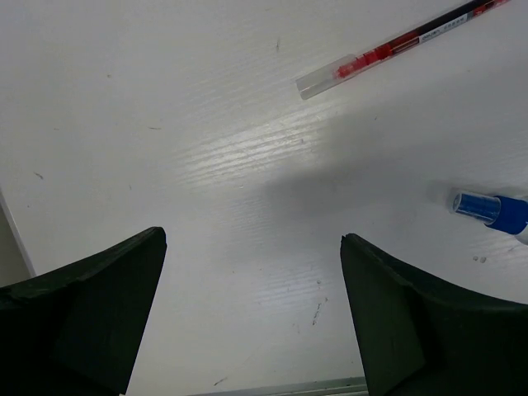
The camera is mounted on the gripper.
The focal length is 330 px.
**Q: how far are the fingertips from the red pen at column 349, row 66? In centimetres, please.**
14.5 cm.

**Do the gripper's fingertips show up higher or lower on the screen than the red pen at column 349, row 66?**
Lower.

